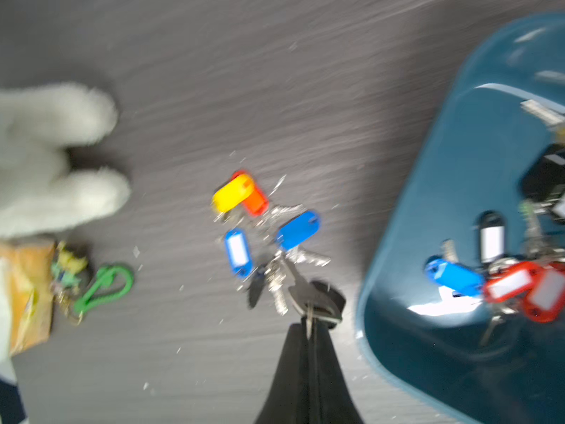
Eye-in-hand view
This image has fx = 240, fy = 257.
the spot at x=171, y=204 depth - 27.4 cm
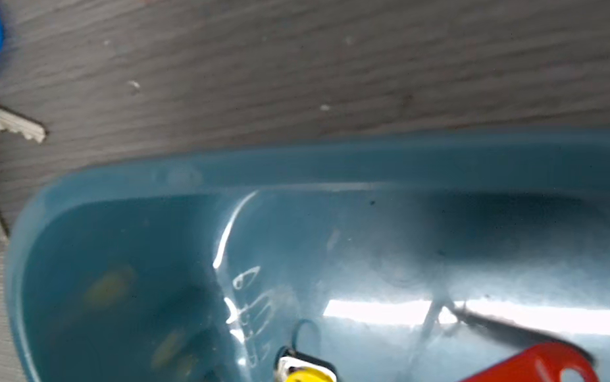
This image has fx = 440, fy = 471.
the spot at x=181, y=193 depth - 7.7 cm
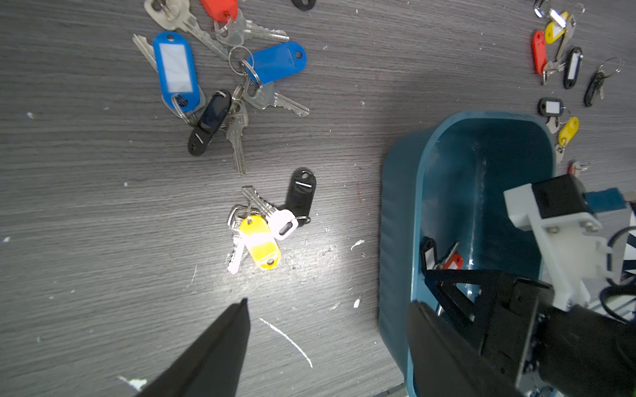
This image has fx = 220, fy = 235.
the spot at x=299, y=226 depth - 19.7 cm
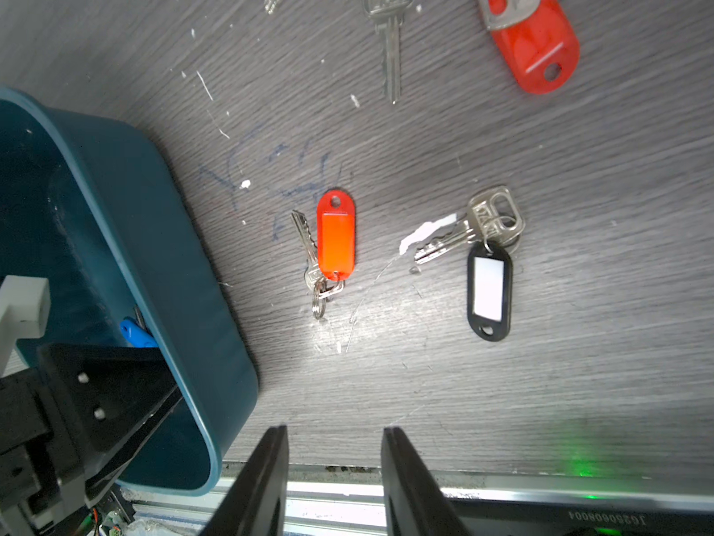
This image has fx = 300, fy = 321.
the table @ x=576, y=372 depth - 15.9 cm
